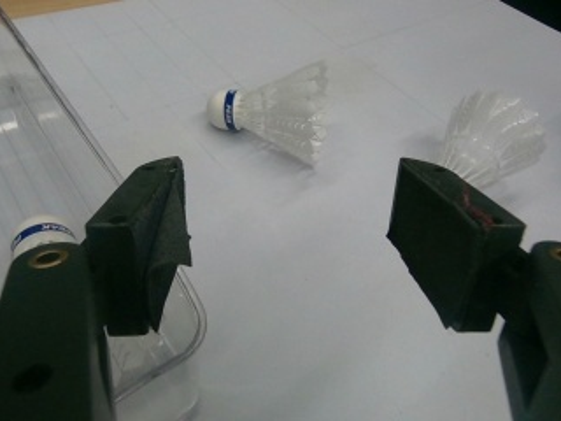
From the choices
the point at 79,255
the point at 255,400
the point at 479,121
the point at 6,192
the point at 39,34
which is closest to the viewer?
the point at 79,255

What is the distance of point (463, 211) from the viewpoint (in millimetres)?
82

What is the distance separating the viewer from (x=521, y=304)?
0.241ft

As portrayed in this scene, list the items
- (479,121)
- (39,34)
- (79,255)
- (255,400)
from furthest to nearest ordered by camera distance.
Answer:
(39,34)
(479,121)
(255,400)
(79,255)

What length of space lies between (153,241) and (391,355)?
0.142 m

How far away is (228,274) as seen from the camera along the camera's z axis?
19.4 cm

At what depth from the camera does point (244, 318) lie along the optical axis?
18.1 centimetres

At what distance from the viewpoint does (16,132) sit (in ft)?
0.750

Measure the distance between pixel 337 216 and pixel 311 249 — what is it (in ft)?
0.100

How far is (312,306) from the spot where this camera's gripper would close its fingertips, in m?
0.100

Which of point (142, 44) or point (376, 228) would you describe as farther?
point (142, 44)

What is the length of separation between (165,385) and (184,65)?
0.777 feet

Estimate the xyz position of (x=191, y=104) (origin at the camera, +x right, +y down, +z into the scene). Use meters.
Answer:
(-0.064, -0.076, 0.272)

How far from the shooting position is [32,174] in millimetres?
211

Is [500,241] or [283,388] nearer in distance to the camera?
[500,241]

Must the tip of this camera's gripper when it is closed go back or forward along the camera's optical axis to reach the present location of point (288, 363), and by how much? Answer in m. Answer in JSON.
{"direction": "forward", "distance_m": 0.064}

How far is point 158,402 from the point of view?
152 millimetres

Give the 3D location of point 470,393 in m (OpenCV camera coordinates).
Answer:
(0.088, 0.085, 0.178)

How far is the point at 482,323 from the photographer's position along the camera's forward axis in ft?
0.278

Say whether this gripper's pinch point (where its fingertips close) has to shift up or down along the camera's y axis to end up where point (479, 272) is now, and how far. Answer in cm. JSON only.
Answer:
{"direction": "down", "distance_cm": 1.7}

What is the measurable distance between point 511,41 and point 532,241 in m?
0.288

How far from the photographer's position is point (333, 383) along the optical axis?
17.0 centimetres

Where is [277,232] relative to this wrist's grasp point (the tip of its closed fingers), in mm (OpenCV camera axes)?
(-3, 17, 108)

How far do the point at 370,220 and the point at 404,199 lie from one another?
5.21 inches

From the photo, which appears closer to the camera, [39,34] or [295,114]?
[295,114]

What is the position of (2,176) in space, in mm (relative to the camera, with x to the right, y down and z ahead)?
(-155, -19, 207)
